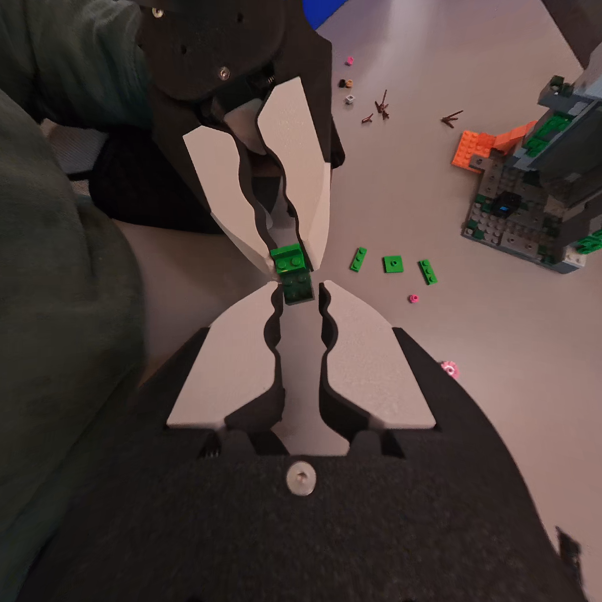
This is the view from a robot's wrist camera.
- How far apart are the dark green brick at x=298, y=288 and the bright green plate at x=288, y=259 in real space, point to point?
- About 0.7 inches.
- Estimate the distance between the camera and the spot at pixel x=565, y=389.
- About 8.0 inches.
- How do the spot at pixel x=364, y=416 and the dark green brick at x=298, y=288 compare, which is closer to the camera?
- The spot at pixel x=364, y=416.
- Is the spot at pixel x=410, y=52 more remote from the camera than the bright green plate at x=288, y=259?
- Yes.
